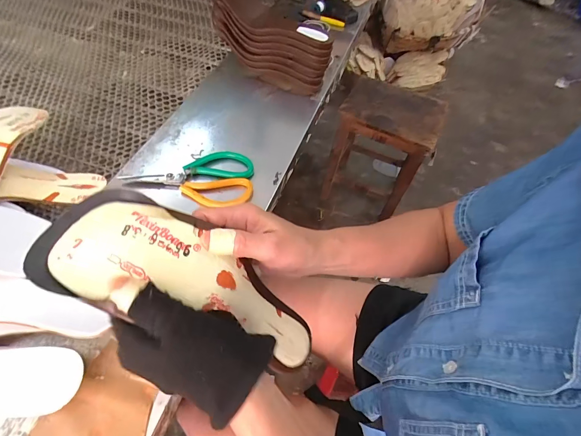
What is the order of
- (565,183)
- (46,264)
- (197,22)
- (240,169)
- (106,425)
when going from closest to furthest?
(46,264), (565,183), (106,425), (240,169), (197,22)

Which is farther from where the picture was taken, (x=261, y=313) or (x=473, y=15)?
(x=473, y=15)

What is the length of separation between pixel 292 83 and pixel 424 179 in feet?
3.539

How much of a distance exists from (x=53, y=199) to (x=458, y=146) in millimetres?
1587

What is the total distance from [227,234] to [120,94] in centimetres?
52.8

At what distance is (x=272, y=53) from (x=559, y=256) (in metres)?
0.545

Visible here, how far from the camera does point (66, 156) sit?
50.6 centimetres

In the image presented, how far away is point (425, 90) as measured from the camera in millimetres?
1588

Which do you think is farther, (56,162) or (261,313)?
(56,162)

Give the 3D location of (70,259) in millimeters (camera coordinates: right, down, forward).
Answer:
(-146, 27, 203)

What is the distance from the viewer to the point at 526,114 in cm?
166.7

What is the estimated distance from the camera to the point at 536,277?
0.678 ft

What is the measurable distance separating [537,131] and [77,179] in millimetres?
2018

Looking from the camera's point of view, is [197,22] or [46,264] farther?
[197,22]

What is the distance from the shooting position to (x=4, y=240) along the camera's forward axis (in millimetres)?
358

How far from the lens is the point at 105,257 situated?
0.683 ft

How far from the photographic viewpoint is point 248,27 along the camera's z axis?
22.00 inches

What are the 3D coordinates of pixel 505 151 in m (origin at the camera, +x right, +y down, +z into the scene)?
(1.103, -0.340, 1.569)

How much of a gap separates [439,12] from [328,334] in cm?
173.7

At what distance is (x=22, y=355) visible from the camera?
29.1 cm

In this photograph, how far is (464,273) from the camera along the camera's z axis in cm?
24.7

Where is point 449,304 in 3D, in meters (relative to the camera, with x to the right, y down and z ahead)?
(0.131, 0.072, 0.253)

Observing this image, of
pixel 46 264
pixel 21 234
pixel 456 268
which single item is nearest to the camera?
pixel 46 264
